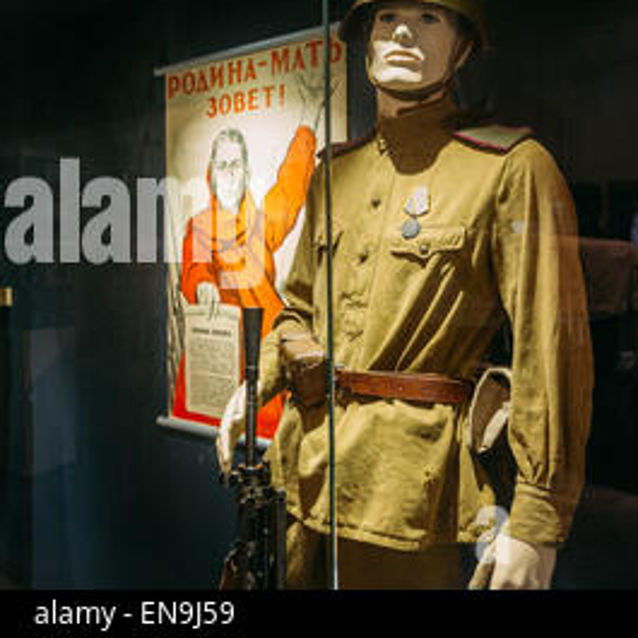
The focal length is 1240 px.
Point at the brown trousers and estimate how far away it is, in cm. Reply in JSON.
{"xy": [369, 564], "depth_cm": 217.3}
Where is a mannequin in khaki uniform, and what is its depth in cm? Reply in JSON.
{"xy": [427, 314], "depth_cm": 210.5}
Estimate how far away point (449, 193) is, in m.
2.098
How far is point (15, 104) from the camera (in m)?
3.026
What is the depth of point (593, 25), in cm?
182.9
